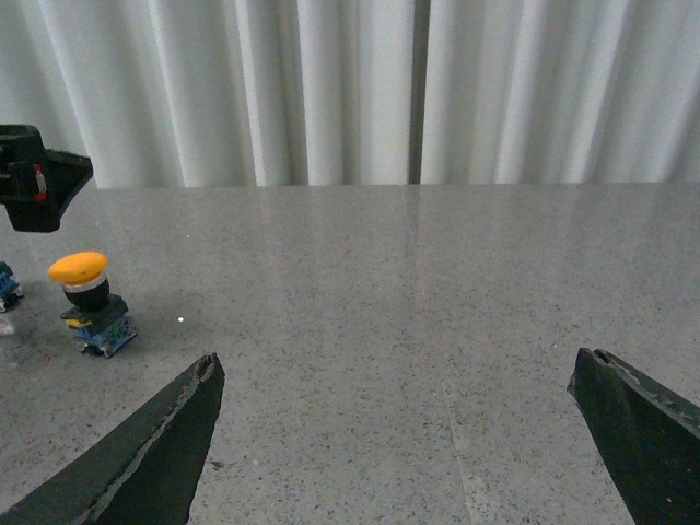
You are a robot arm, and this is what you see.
Q: How far does the yellow button located at x=79, y=268 sit to either side of the jaws?
A: 20.4 centimetres to the left, approximately.
Q: Robot self-check: advance 46 centimetres in gripper direction; still short of the yellow button located at x=79, y=268? Answer yes or no.
A: no
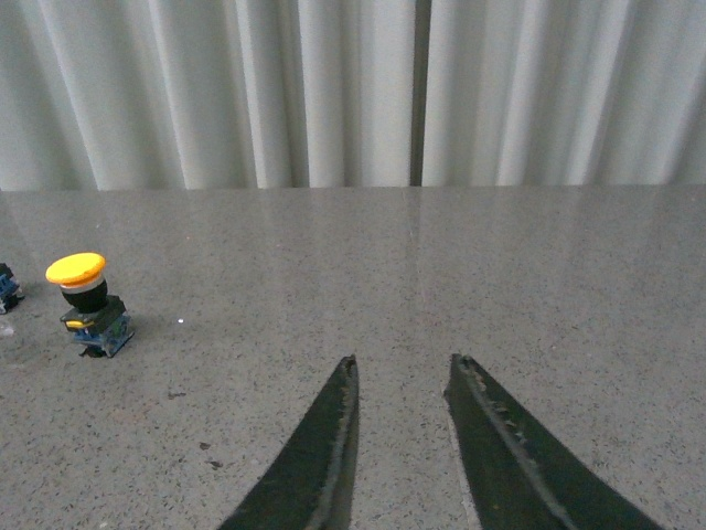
Q: How far does the yellow button located at x=77, y=269 sit to either side of the jaws?
A: 20.8 centimetres to the left, approximately.
Q: Robot self-check: advance 30 centimetres in gripper direction; still short of the yellow button located at x=77, y=269? Answer yes or no.
A: no
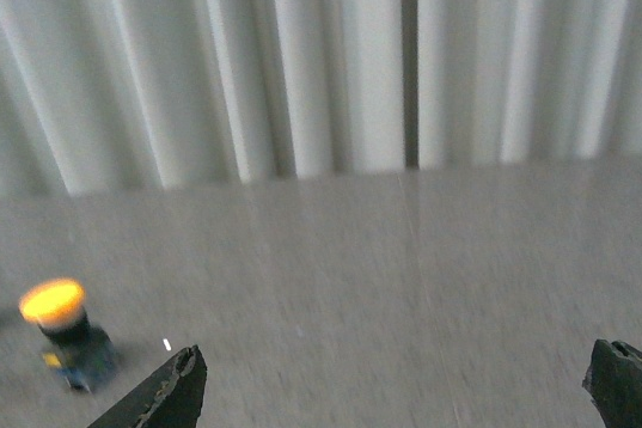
Q: How far does the yellow button located at x=54, y=300 sit to either side of the jaws?
A: 20.4 centimetres to the left, approximately.
Q: Robot self-check: advance 30 centimetres in gripper direction; still short of the yellow button located at x=54, y=300? Answer yes or no.
A: no
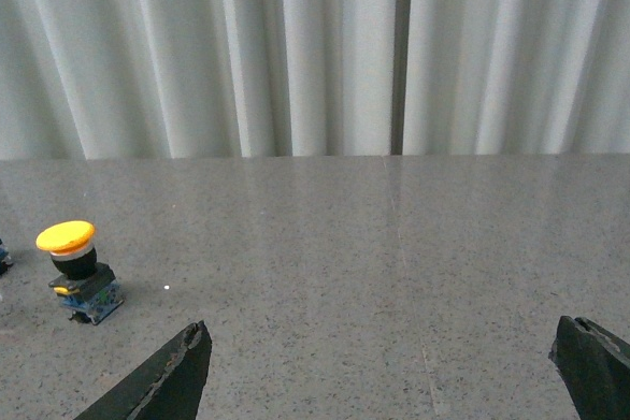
Q: How far does the yellow button located at x=68, y=236 sit to either side of the jaws?
A: 20.6 centimetres to the left, approximately.
Q: Robot self-check: advance 9 centimetres in gripper direction; still short of the yellow button located at x=68, y=236? Answer yes or no.
A: yes
